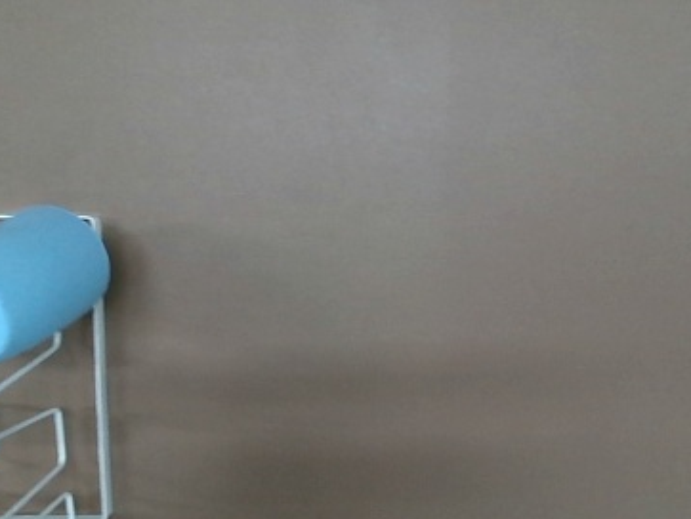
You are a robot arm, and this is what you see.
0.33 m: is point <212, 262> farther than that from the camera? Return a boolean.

true

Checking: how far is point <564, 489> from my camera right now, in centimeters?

about 54.2 cm

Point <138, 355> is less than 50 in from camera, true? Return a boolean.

true

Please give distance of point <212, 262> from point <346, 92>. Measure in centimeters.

about 15.3 cm

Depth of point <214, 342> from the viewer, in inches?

about 21.1 in

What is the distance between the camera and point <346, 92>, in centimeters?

about 52.1 cm

